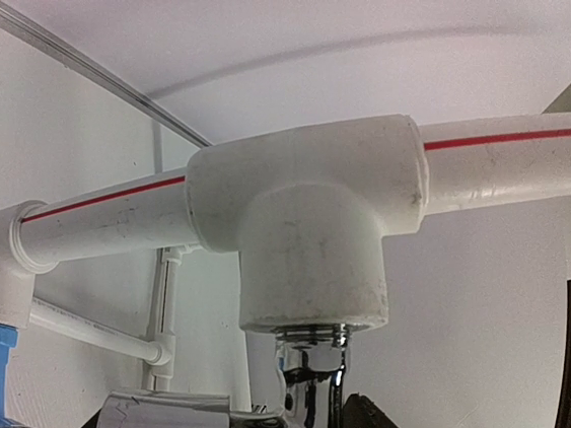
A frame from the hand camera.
**Numbering them 1 and 2 from the left in this photo, which gets number 1, the tee fitting at column 308, row 224 or the pipes at column 112, row 201?**
The pipes.

**If the frame were rotated by one half-turn, where would the pipes at column 112, row 201 sit relative to the tee fitting at column 308, row 224, right or left?**
Right.

